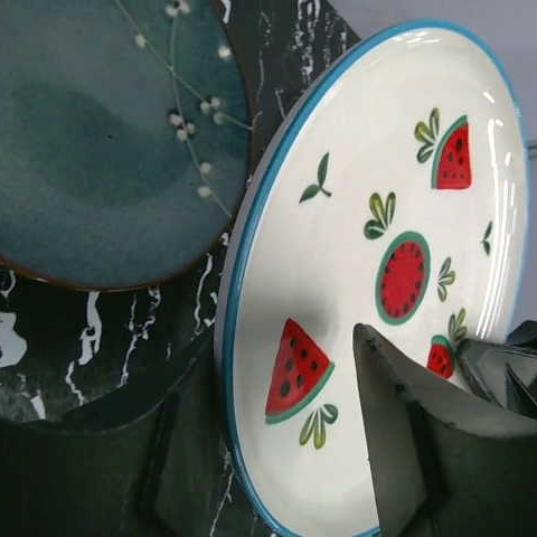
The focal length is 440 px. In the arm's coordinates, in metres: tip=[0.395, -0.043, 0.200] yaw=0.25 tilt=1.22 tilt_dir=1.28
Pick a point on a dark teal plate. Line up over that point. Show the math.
Dark teal plate: at (78, 181)
Where the gripper would land: (294, 329)
Offset right in the picture ≈ -0.002 m
Offset up in the picture ≈ 0.075 m
Picture right, in the arm's axes = (cos(yaw), sin(yaw)) = (cos(0.25), sin(0.25)) = (0.969, 0.247)
Picture up, in the arm's axes = (-sin(yaw), cos(yaw)) = (-0.247, 0.969)
Move = offset right * picture right + offset up * picture up = -0.002 * (0.969, 0.247) + 0.075 * (-0.247, 0.969) = (-0.020, 0.072) m
Target = tip + move = (0.395, -0.043) + (-0.020, 0.072) = (0.375, 0.029) m
Length of the move = sqrt((-0.020)^2 + 0.072^2) = 0.075 m
Lined up already (within 0.02 m)? 0.075 >= 0.02, so no
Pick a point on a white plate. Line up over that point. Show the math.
White plate: at (307, 260)
Where the gripper would land: (294, 329)
Offset right in the picture ≈ -0.012 m, ignoring height (the point only appears right of the landing spot because of the viewpoint)
Offset up in the picture ≈ 0.023 m
Picture right, in the arm's axes = (cos(yaw), sin(yaw)) = (cos(0.25), sin(0.25)) = (0.969, 0.247)
Picture up, in the arm's axes = (-sin(yaw), cos(yaw)) = (-0.247, 0.969)
Move = offset right * picture right + offset up * picture up = -0.012 * (0.969, 0.247) + 0.023 * (-0.247, 0.969) = (-0.017, 0.019) m
Target = tip + move = (0.395, -0.043) + (-0.017, 0.019) = (0.378, -0.024) m
Length of the move = sqrt((-0.017)^2 + 0.019^2) = 0.025 m
Lined up already (within 0.02 m)? 0.025 >= 0.02, so no
